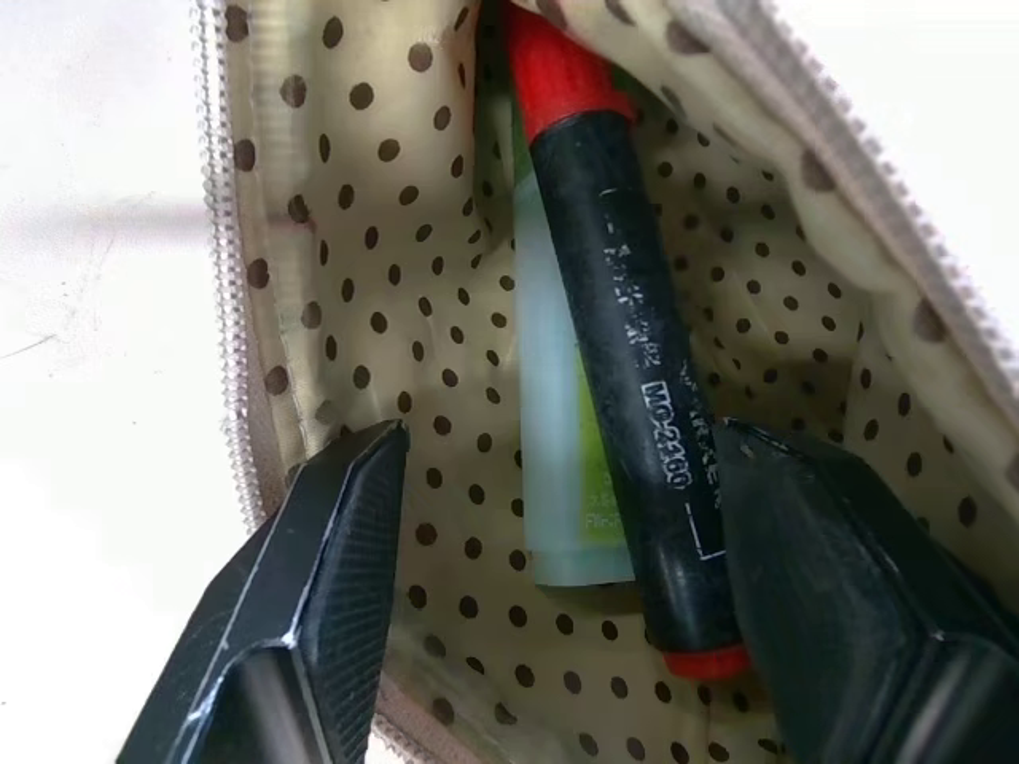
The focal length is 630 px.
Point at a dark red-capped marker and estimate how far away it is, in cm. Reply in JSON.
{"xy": [631, 333], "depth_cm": 10.9}
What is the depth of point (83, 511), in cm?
12.7
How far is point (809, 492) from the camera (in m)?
0.071
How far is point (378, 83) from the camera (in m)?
0.091
